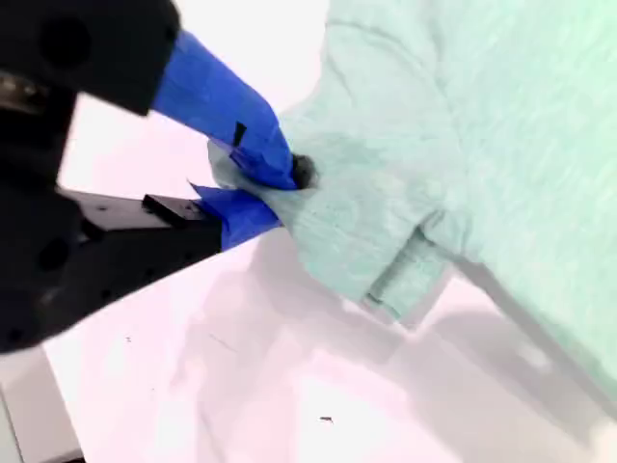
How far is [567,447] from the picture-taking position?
95 mm
